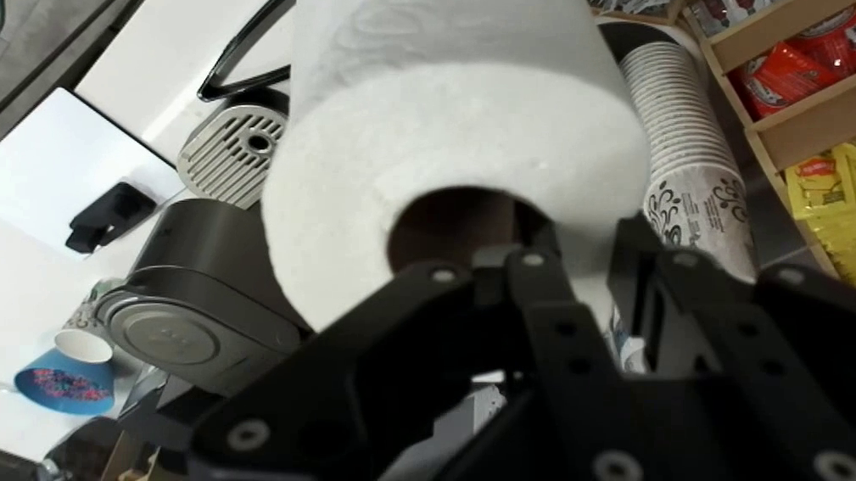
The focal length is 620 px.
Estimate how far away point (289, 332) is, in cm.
59.7
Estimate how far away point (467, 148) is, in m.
0.14
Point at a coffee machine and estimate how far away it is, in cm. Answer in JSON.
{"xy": [191, 312], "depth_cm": 54.2}
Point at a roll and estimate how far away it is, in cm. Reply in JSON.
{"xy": [454, 116], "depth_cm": 13.7}
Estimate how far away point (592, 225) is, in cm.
15.4
